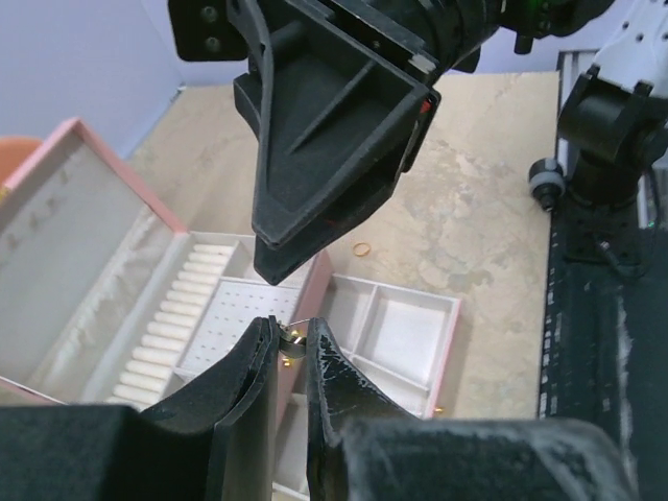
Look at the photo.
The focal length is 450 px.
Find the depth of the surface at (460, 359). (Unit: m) It's roughly 0.439 m from the lens.
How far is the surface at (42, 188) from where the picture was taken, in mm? About 391 mm.
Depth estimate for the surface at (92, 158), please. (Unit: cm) 43.7 cm or so.
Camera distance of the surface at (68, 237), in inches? 16.3 in or so.
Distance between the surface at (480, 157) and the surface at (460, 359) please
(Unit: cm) Close to 29.4 cm.
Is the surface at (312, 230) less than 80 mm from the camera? No.
